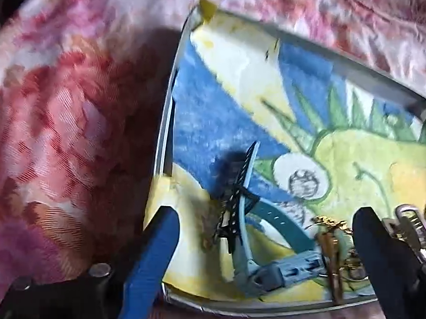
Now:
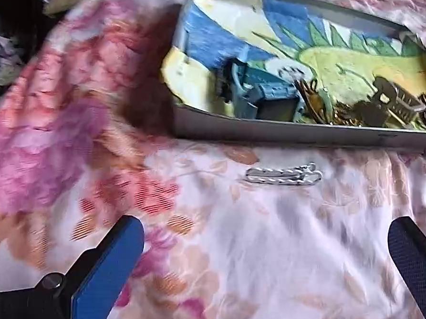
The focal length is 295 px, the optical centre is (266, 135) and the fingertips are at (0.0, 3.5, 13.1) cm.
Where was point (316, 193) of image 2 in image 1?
out of view
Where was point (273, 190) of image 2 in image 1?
out of view
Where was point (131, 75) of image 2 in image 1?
[91, 160]
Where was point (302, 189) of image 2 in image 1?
out of view
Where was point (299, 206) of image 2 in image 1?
out of view
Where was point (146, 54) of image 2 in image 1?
[112, 121]
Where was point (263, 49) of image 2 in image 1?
[272, 136]
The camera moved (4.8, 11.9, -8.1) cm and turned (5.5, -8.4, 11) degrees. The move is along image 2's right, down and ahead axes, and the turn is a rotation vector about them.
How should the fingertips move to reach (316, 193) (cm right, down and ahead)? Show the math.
Same point in image 1: out of view, so can't triangulate
Estimated depth: about 21.2 cm
Right of the camera = (x - centre x) * depth / focal length = (316 - 266) * 21.2 / 295 = 3.6 cm
Down from the camera = (y - centre y) * depth / focal length = (193 - 135) * 21.2 / 295 = 4.2 cm
From the fingertips = (right, down, depth) - fingertips = (3.6, 4.2, 21.2) - (0.0, 3.5, 13.1) = (3.6, 0.7, 8.1) cm
Is that point where the fingertips would close? no
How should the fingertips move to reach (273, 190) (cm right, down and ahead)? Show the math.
Same point in image 1: out of view, so can't triangulate
Estimated depth: about 20.5 cm
Right of the camera = (x - centre x) * depth / focal length = (273 - 266) * 20.5 / 295 = 0.5 cm
Down from the camera = (y - centre y) * depth / focal length = (190 - 135) * 20.5 / 295 = 3.8 cm
From the fingertips = (right, down, depth) - fingertips = (0.5, 3.8, 20.5) - (0.0, 3.5, 13.1) = (0.5, 0.3, 7.4) cm
Is that point where the fingertips would close? no
